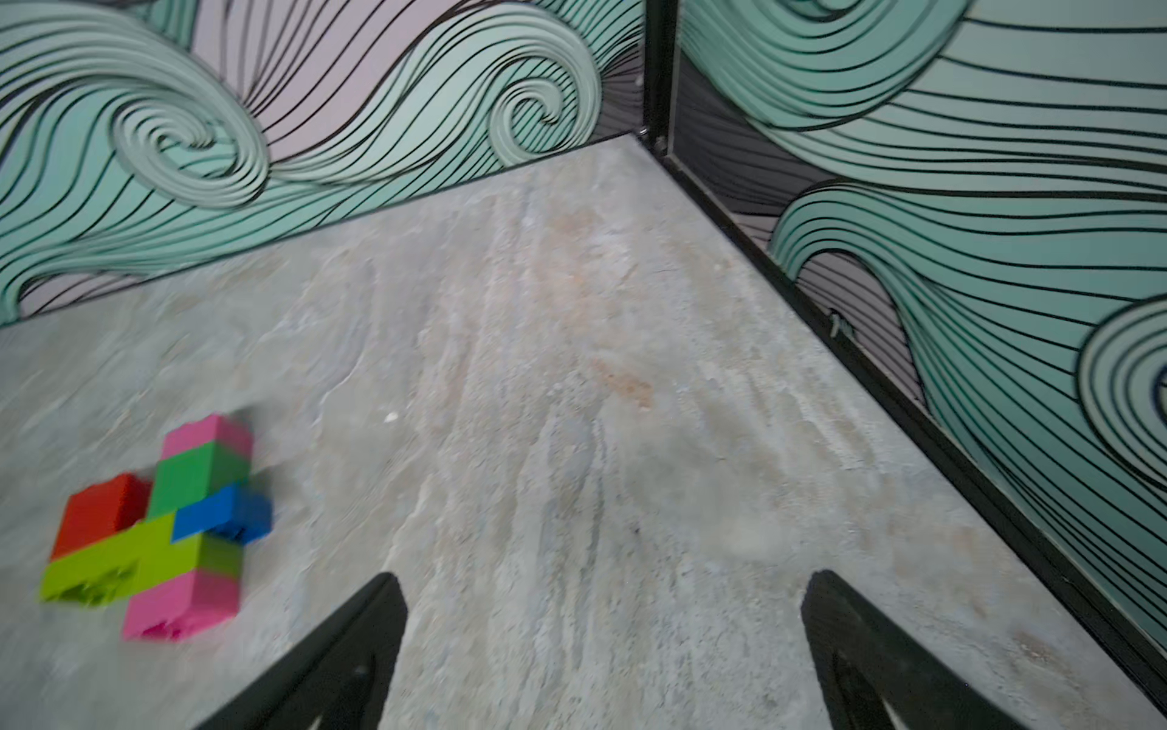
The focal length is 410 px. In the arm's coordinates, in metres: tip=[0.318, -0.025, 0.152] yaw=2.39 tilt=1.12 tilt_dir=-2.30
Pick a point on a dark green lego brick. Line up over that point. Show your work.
Dark green lego brick: pixel (196, 472)
Spot straight below the gripper: (610, 653)
Gap right in the picture ≈ -0.255 m
Gap up in the picture ≈ 0.084 m
Picture right, in the arm's axes = (cos(yaw), sin(yaw)) = (cos(2.39), sin(2.39)) = (-0.731, 0.683)
Picture up, in the arm's axes = (-sin(yaw), cos(yaw)) = (-0.683, -0.731)
Move = gap right × picture right + gap up × picture up = -0.255 × (-0.731, 0.683) + 0.084 × (-0.683, -0.731) = (0.129, -0.236) m
New position = tip + move = (0.318, -0.025) + (0.129, -0.236) = (0.447, -0.261) m
Distance to move = √(0.129² + (-0.236)²) = 0.269 m
Lined up already (within 0.02 m)? 0.269 ≥ 0.02, so no
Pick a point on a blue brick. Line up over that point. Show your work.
Blue brick: pixel (233, 513)
Spot straight below the gripper: (610, 653)
Gap right in the picture ≈ -0.221 m
Gap up in the picture ≈ 0.062 m
Picture right, in the arm's axes = (cos(yaw), sin(yaw)) = (cos(2.39), sin(2.39)) = (-0.731, 0.683)
Picture up, in the arm's axes = (-sin(yaw), cos(yaw)) = (-0.683, -0.731)
Move = gap right × picture right + gap up × picture up = -0.221 × (-0.731, 0.683) + 0.062 × (-0.683, -0.731) = (0.119, -0.196) m
New position = tip + move = (0.318, -0.025) + (0.119, -0.196) = (0.437, -0.221) m
Distance to move = √(0.119² + (-0.196)²) = 0.229 m
Lined up already (within 0.02 m)? 0.229 ≥ 0.02, so no
